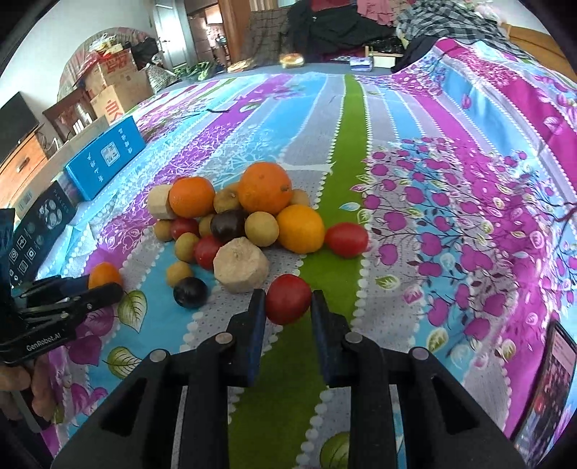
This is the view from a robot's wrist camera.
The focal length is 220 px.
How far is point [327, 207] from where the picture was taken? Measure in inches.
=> 7.8 in
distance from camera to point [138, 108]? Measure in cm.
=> 72.1 cm
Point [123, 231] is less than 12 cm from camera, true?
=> nope
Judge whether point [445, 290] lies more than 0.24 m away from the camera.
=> nope
